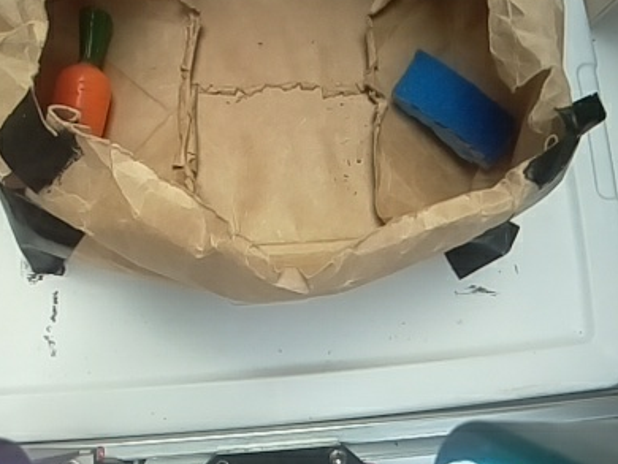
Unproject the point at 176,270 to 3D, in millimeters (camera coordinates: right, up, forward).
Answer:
(-46, -13, 181)

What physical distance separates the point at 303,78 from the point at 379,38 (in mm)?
48

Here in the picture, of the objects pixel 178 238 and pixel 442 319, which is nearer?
pixel 178 238

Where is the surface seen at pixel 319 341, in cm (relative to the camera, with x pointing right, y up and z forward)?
(0.7, -6.0, 28.8)

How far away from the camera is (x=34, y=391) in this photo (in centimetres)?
26.4

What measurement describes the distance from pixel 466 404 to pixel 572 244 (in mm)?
109

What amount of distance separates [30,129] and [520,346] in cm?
26.8

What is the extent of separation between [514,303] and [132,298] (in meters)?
0.213

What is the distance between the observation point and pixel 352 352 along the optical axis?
0.289 metres

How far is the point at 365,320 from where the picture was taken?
0.293 meters

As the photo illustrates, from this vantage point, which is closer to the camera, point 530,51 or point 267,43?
point 530,51

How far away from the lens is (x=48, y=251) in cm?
24.5

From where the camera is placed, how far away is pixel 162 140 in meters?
0.295

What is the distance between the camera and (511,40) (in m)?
0.224

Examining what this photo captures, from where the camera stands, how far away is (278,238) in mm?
296

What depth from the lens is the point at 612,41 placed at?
34.4 cm

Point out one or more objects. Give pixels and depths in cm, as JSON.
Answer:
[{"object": "white tray", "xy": [260, 353], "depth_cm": 28.3}, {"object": "bag", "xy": [260, 258], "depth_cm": 16.3}, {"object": "carrot", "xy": [81, 91], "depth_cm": 27.3}]

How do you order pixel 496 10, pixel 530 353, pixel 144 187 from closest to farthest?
pixel 144 187 < pixel 496 10 < pixel 530 353
